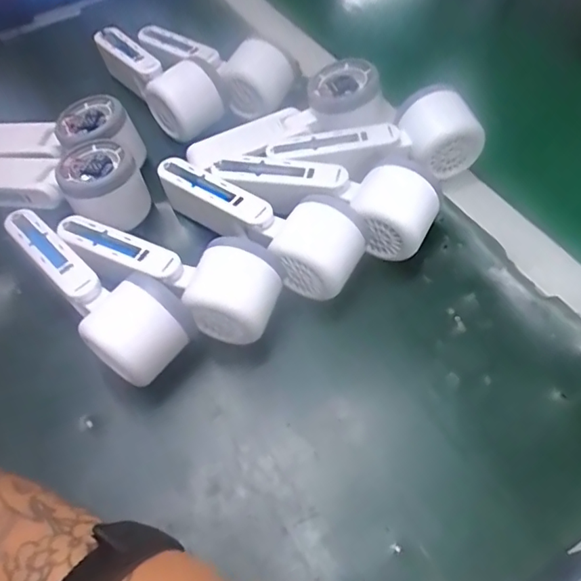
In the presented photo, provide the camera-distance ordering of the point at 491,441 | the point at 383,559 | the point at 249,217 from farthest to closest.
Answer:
the point at 249,217 > the point at 491,441 > the point at 383,559

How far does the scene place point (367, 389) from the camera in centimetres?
35.0

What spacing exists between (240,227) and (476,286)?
17.7 centimetres

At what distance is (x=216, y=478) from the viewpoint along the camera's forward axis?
0.325 metres

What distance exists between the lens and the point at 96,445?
1.102ft

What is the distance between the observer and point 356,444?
1.083ft

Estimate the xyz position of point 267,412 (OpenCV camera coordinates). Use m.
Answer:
(-0.015, 0.079, 0.343)

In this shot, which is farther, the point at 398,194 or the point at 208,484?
the point at 398,194

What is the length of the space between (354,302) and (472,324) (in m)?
0.084

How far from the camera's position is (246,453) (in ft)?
1.087

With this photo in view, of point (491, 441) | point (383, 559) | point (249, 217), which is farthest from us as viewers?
point (249, 217)

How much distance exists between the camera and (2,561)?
0.229 m

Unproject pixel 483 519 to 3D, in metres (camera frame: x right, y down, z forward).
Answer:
(0.111, 0.132, 0.308)

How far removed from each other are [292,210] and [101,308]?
146mm

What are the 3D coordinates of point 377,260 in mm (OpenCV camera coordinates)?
(65, -22, 396)

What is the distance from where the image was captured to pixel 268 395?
349 millimetres

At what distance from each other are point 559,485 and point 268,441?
174mm

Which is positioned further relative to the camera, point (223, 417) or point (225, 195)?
point (225, 195)

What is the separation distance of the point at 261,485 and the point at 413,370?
125 millimetres

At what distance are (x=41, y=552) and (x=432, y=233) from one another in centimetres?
32.3

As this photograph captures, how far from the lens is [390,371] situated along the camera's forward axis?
14.09 inches

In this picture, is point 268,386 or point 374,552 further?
point 268,386

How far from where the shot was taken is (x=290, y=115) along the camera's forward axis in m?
0.438
